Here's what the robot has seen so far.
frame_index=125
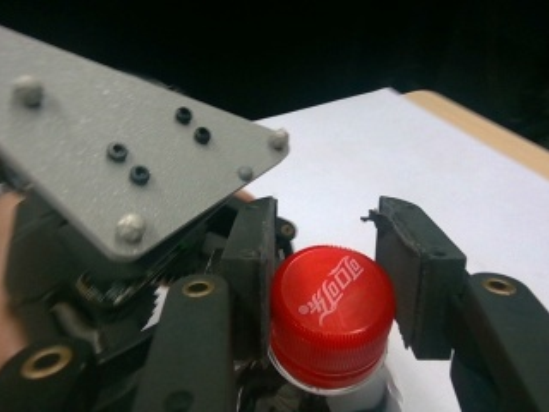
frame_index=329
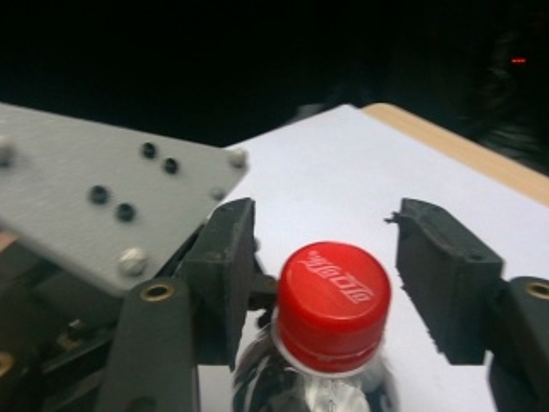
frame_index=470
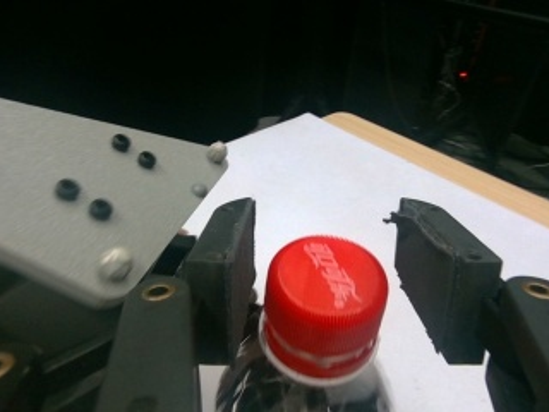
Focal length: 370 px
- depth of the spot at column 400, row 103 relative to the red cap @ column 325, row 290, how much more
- 155.6 cm
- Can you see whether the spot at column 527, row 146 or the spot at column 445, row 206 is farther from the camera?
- the spot at column 527, row 146
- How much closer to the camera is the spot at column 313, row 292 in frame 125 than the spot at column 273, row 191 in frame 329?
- 38.7 cm
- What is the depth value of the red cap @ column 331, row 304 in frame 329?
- 7.8 cm
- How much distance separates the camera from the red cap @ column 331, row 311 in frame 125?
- 7.7 cm
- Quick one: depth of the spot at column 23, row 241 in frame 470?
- 6.9 cm
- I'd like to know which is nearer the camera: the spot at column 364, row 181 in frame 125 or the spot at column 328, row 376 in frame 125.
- the spot at column 328, row 376 in frame 125
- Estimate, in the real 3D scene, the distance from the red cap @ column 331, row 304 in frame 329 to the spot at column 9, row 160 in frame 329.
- 7.6 cm
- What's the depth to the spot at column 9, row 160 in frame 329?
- 8.3 cm
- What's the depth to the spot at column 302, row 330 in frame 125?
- 7.5 cm
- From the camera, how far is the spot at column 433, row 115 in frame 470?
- 185.2 cm
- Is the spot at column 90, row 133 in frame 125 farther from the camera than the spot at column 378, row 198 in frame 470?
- no
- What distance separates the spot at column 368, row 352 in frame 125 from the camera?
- 7.7 cm
